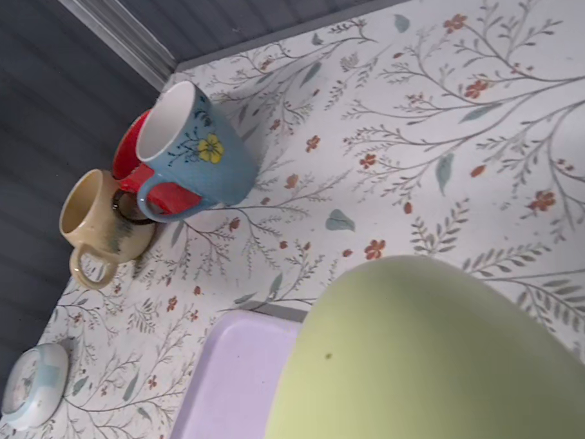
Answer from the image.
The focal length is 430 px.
the blue flowered mug at pixel column 192, row 150 width, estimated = 10.7 cm.
the cream mug at pixel column 102, row 236 camera depth = 49.3 cm.
point-to-point distance the cream mug at pixel column 102, row 236–the blue flowered mug at pixel column 192, row 150 = 17.2 cm.
the blue flowered mug at pixel column 192, row 150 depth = 38.6 cm.
